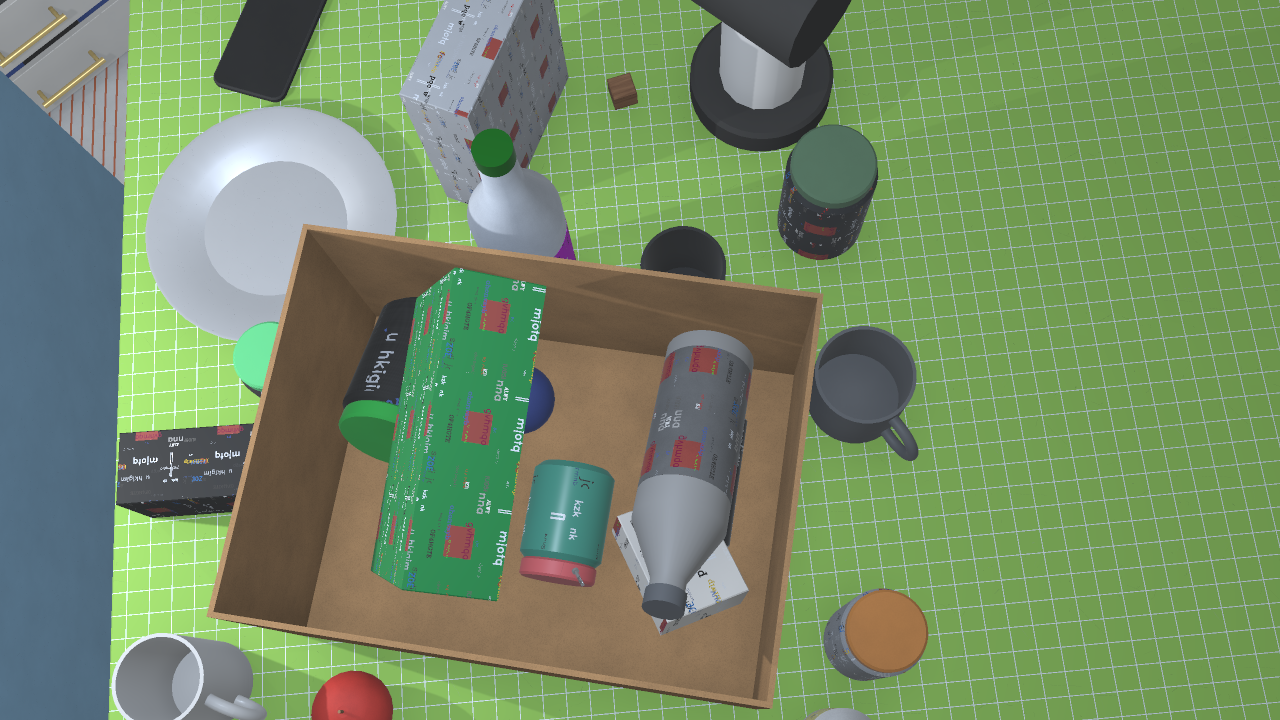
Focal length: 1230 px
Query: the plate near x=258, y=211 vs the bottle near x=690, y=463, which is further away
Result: the plate
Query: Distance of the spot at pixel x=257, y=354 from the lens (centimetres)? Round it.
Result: 101 centimeters
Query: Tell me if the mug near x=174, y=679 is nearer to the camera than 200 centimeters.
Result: yes
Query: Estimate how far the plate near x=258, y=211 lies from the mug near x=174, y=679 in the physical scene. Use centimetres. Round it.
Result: 44 centimeters
